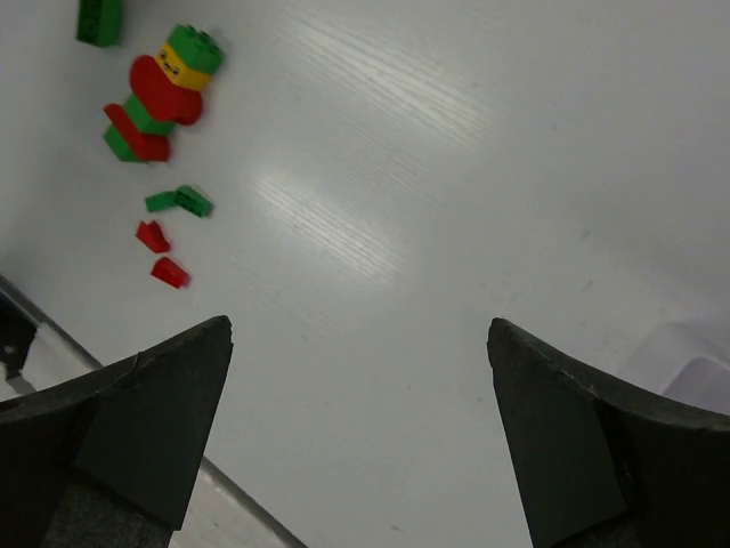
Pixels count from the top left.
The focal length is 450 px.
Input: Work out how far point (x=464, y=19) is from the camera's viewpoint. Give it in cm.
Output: about 32.0 cm
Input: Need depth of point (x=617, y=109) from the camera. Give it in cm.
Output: about 29.5 cm
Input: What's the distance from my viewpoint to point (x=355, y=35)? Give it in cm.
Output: about 35.0 cm
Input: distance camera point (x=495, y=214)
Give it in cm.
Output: about 33.4 cm
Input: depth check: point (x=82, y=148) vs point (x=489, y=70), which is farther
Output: point (x=82, y=148)
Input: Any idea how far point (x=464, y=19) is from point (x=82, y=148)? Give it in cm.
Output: about 41.2 cm
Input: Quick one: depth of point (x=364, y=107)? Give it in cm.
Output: about 35.7 cm
